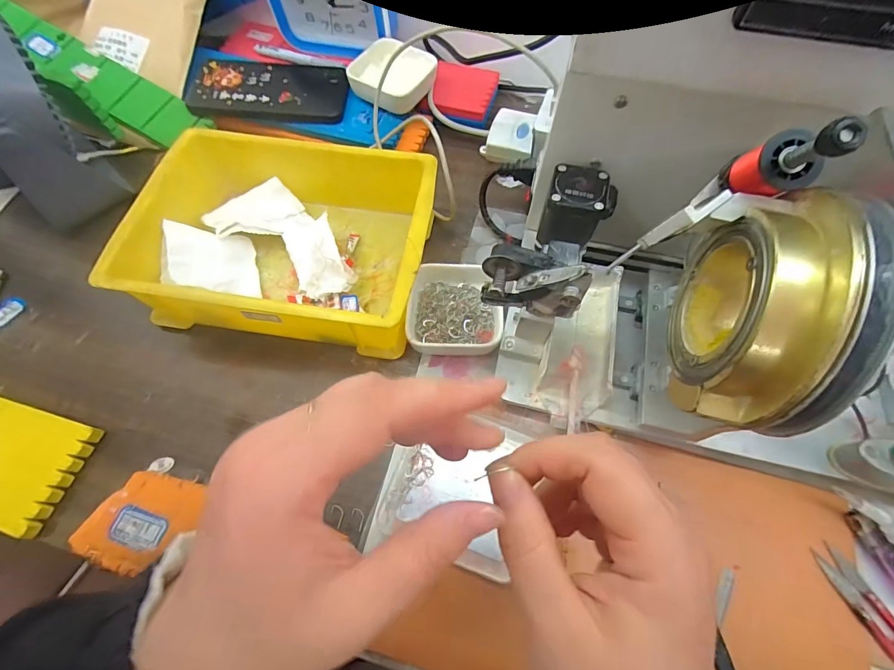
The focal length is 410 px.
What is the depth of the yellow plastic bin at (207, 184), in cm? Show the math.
Edges: (121, 219), (421, 261)
Physical span ≈ 26.9 cm
Span in the image = √((421 − 121)² + (261 − 219)²) = 303 px
Depth = focal length × physical span ÷ span in the image = 410 × 26.9 ÷ 303 = 36.4 cm
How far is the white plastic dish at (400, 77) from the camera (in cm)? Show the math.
Edges: (354, 59), (426, 94)
Physical span ≈ 9.0 cm
Span in the image = √((426 − 354)² + (94 − 59)²) = 80 px
Depth = focal length × physical span ÷ span in the image = 410 × 9.0 ÷ 80 = 46.1 cm
